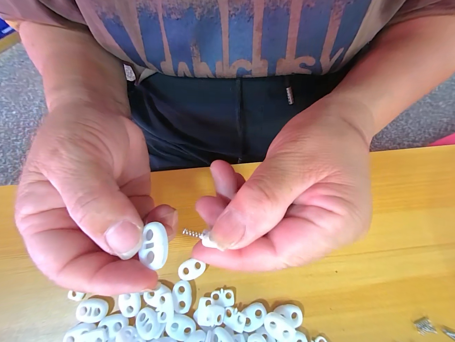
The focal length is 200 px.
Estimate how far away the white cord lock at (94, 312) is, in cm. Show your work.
Opposite edges: (76, 310), (108, 310)
True span ~ 2.5 cm
Span in the image = 108 - 76 = 32 px
Distance = focal length * true span / span in the image = 200 * 2.5 / 32 = 15.6 cm
